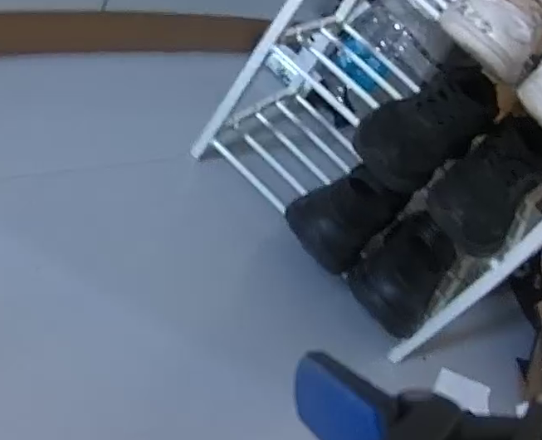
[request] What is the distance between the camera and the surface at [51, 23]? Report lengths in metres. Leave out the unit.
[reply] 0.811
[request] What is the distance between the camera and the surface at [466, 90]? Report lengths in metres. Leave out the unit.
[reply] 0.715
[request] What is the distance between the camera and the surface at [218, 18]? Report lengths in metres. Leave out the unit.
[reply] 1.002
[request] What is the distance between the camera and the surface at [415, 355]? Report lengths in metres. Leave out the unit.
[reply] 0.866
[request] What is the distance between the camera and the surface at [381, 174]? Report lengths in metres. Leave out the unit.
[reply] 0.650
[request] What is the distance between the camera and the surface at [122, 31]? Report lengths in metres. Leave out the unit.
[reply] 0.903
